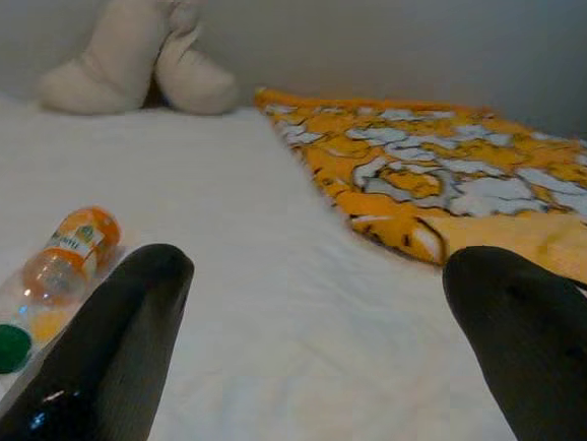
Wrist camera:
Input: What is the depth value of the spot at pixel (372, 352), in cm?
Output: The spot at pixel (372, 352) sits about 32.8 cm away.
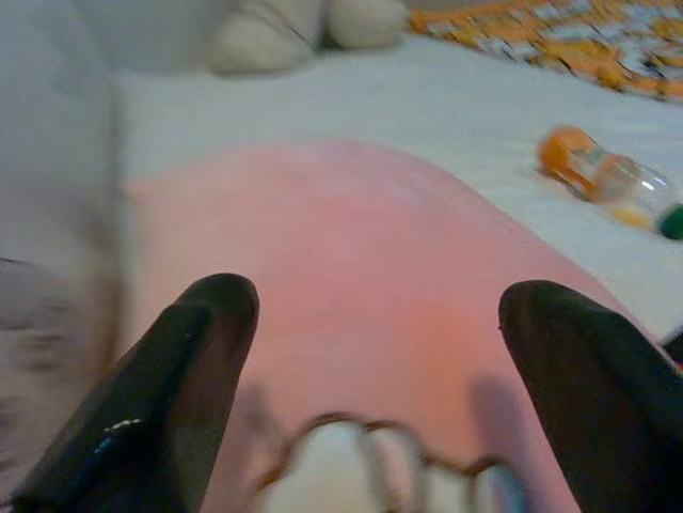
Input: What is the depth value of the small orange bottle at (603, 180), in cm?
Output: The small orange bottle at (603, 180) sits about 49.9 cm away.
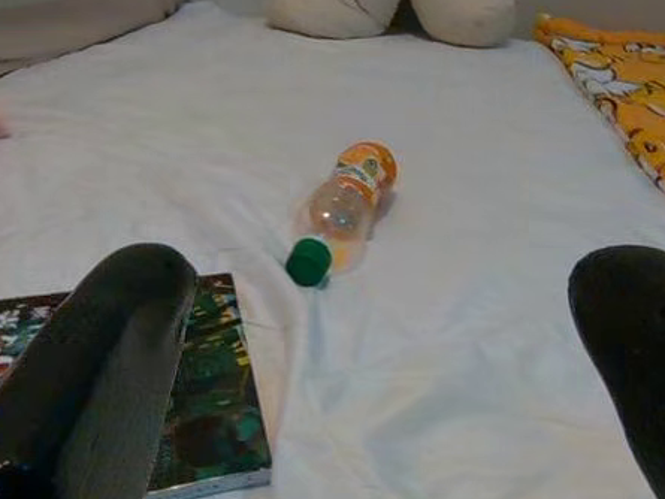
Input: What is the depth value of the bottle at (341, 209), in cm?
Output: The bottle at (341, 209) sits about 49.4 cm away.
